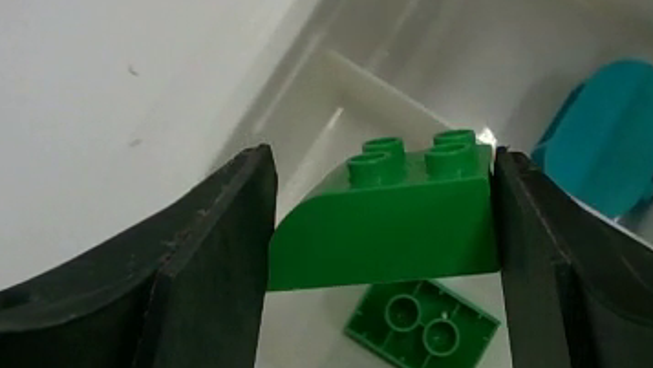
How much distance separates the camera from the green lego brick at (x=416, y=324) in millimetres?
255

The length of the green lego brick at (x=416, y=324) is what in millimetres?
47

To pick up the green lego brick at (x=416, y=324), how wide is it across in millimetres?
31

